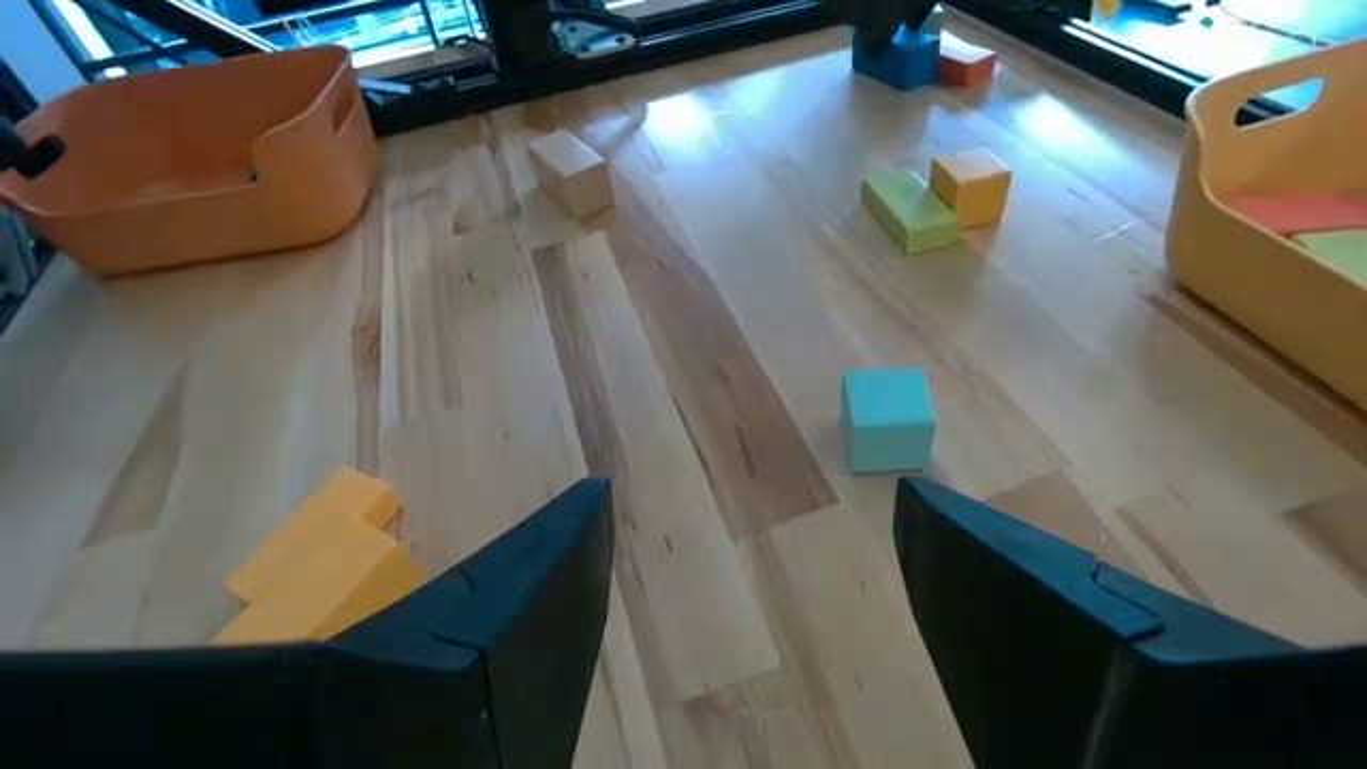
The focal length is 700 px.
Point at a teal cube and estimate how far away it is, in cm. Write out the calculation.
Pixel: (887, 417)
Edge pixels: (888, 368), (888, 473)
Apparent size = 473 − 368 = 105 px
True size ≈ 4.0 cm
Depth = focal length × true size ÷ apparent size = 700 × 4.0 ÷ 105 = 26.7 cm
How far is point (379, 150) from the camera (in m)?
0.524
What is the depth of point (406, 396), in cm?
33.0
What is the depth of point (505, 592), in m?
0.069
